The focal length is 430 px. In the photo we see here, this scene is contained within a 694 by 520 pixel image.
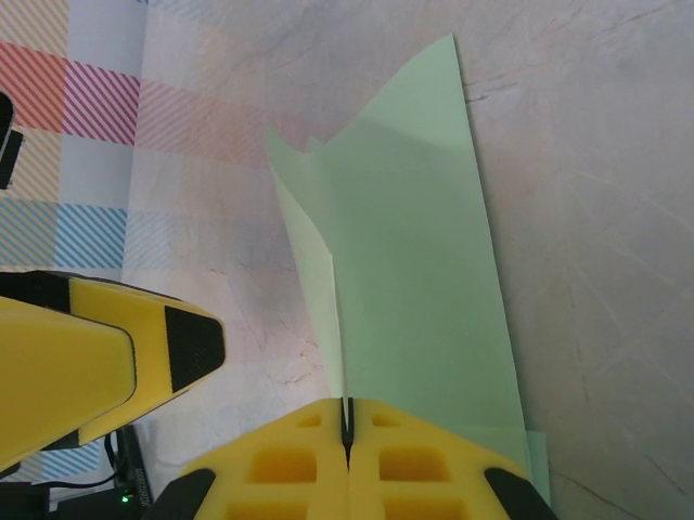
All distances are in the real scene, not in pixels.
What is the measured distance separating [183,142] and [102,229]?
308mm

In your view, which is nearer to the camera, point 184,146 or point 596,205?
point 596,205

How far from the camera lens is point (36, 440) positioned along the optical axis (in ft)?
0.26

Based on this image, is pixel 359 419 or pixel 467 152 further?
pixel 467 152

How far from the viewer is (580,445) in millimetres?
81

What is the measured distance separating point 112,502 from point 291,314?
0.32 metres

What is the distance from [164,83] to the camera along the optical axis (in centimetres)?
39.5

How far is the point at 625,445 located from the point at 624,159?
0.169 feet

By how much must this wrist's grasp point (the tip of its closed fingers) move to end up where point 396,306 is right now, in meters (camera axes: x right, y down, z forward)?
(0.014, -0.022, 0.032)

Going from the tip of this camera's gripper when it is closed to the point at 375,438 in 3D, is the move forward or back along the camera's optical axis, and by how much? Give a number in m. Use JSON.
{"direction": "back", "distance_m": 0.021}

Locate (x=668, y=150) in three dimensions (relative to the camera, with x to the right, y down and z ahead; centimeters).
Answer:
(5.5, -1.9, 7.2)

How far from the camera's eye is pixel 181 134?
333mm

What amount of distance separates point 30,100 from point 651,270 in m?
0.61

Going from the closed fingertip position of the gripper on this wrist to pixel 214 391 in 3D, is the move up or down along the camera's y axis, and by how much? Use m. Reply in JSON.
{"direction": "down", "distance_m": 0.042}

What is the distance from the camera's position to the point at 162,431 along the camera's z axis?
35.0 cm

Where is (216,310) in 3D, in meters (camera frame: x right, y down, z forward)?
(-0.075, 0.029, 0.253)

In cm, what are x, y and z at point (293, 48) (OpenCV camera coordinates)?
(-2.1, -9.3, 18.5)

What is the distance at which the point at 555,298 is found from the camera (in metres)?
0.09

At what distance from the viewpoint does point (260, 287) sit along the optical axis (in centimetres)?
20.3

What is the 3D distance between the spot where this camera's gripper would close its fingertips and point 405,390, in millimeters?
32

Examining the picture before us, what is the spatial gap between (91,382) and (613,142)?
11.2 centimetres

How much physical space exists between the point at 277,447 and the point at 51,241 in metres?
0.59

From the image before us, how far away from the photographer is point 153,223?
40.8cm

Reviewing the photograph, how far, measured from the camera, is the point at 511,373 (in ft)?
0.31

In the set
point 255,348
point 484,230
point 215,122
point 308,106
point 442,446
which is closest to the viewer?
point 442,446

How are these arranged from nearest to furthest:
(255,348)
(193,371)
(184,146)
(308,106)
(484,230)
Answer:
(484,230)
(193,371)
(308,106)
(255,348)
(184,146)

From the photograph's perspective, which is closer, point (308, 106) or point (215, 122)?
point (308, 106)
